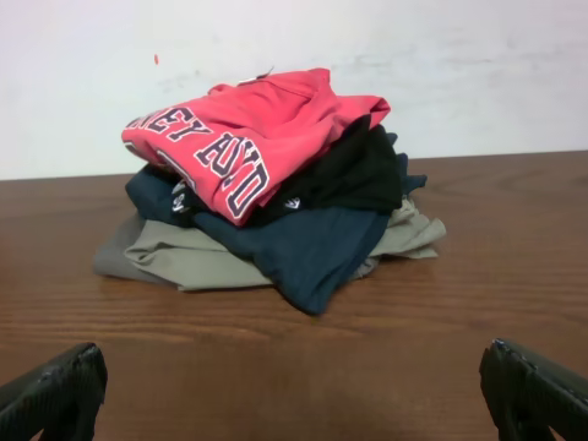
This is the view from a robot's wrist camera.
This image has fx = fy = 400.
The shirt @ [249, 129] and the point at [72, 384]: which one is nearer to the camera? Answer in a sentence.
Depth-wise, of the shirt @ [249, 129] and the point at [72, 384], the nearer is the point at [72, 384].

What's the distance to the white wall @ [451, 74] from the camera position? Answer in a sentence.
The white wall @ [451, 74] sits 55.0 cm from the camera.

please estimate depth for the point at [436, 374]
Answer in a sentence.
In camera coordinates, the point at [436, 374] has a depth of 28.2 cm.

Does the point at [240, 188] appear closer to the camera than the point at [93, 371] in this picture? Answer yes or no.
No.

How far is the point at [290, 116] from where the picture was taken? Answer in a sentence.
In camera coordinates, the point at [290, 116] has a depth of 40.0 cm.

